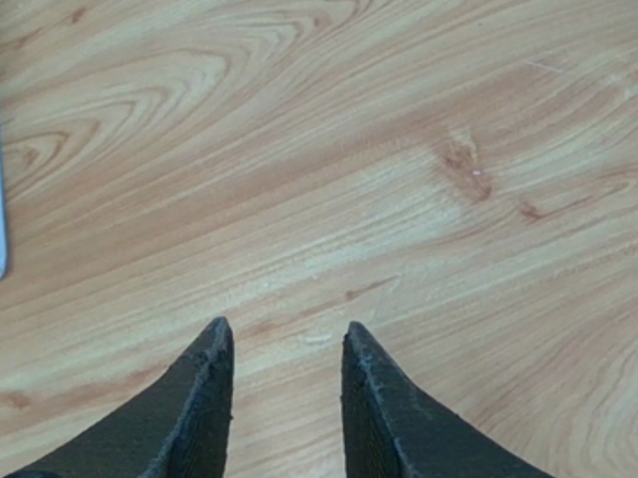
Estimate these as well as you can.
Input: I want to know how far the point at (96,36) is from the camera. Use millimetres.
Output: Approximately 374mm.
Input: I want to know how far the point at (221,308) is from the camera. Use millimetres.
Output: Approximately 313mm.
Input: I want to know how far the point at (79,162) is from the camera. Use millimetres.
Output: Approximately 352mm.
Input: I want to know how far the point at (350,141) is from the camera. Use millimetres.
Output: Approximately 325mm.
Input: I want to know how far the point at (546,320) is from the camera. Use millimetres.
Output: Approximately 283mm.
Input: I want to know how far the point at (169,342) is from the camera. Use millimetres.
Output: Approximately 313mm.
